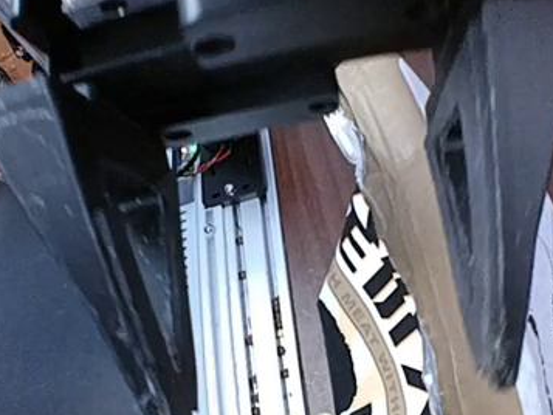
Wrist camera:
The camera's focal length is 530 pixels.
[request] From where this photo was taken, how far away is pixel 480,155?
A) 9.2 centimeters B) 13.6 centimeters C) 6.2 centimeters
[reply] A)
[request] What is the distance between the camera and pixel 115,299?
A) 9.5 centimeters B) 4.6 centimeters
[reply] A)
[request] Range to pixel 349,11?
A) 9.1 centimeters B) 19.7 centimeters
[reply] A)
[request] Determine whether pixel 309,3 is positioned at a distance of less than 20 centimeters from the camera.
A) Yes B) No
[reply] A)
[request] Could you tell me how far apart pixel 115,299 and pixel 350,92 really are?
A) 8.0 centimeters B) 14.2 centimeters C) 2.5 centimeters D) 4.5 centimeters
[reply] B)
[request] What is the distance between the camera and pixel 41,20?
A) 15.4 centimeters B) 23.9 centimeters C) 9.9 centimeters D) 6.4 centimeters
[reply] C)
